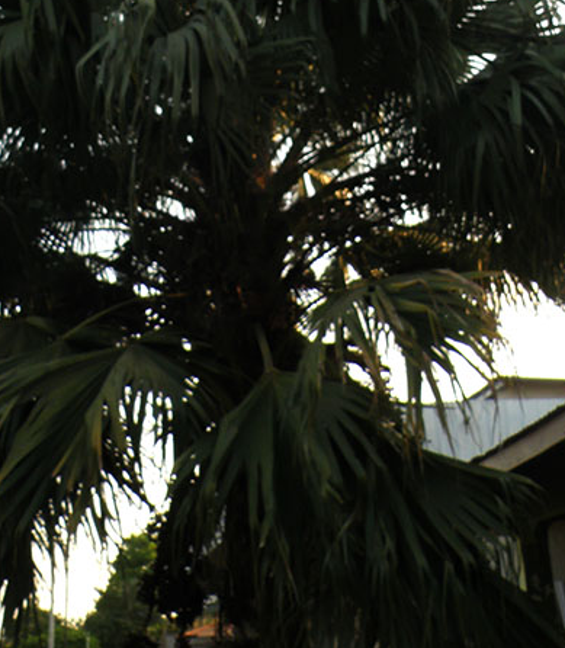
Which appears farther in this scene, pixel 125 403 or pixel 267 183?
pixel 267 183

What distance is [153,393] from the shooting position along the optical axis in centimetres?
546

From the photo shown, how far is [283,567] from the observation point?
4904 mm

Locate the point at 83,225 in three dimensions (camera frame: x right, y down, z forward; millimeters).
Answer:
(-1179, -580, 6776)

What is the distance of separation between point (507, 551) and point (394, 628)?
2.09 ft

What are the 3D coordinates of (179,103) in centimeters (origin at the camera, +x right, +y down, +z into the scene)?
(-48, -101, 525)

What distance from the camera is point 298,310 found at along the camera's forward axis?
6548 mm

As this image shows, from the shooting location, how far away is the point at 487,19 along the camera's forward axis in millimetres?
6400

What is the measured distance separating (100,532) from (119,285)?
75.3 inches

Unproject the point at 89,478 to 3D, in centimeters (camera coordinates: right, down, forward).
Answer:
(-83, 66, 498)

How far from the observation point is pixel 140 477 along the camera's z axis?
6.11m

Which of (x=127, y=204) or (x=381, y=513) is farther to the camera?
(x=127, y=204)

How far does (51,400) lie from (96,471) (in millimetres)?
421

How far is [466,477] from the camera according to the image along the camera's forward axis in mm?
5459

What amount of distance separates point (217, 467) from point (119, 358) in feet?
2.76

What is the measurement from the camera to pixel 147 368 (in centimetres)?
546

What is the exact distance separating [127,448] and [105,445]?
2.49ft

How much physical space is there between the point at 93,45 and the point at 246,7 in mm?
800

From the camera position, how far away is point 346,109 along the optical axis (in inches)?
256

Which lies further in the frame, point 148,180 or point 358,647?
point 148,180

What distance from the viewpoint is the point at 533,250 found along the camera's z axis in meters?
6.51
